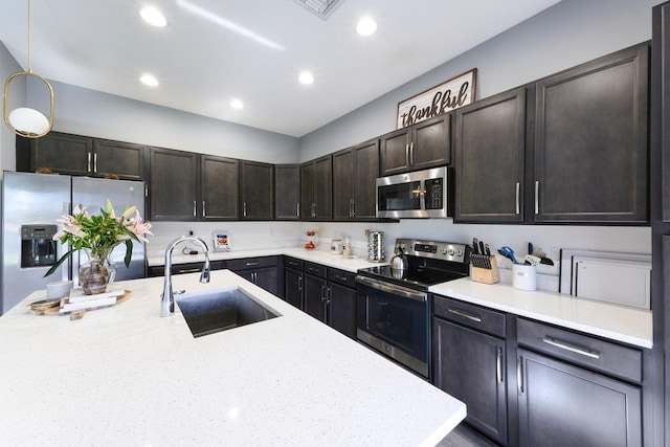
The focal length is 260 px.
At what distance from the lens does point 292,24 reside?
1936mm

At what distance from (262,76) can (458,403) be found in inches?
117

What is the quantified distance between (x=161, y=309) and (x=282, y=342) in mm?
702

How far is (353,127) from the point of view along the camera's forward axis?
3.54 meters

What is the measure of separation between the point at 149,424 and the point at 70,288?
147 centimetres

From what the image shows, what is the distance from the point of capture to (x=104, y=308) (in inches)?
54.1

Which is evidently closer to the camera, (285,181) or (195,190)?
(195,190)

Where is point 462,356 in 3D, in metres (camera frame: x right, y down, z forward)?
(0.85, 0.88, 1.72)

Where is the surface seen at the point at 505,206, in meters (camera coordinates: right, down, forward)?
(1.16, -0.11, 1.76)

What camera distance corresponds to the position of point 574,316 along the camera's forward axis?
1.32 meters

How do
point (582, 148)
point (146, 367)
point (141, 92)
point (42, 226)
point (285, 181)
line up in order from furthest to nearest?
point (285, 181)
point (141, 92)
point (42, 226)
point (582, 148)
point (146, 367)

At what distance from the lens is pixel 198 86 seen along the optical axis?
283 cm

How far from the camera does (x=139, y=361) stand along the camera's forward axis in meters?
0.88

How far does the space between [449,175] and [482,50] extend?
3.67ft

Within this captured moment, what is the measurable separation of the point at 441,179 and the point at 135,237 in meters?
2.11

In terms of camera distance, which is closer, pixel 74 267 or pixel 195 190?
pixel 74 267

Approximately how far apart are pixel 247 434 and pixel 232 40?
101 inches

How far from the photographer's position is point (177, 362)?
2.88 ft

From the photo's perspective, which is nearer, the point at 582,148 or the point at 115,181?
the point at 582,148

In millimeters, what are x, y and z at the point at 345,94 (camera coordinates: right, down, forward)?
(130, -1521, 3051)

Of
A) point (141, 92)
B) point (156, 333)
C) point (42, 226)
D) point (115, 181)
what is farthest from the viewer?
point (141, 92)

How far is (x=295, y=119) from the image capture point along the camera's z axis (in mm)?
3795

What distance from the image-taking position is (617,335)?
45.2 inches
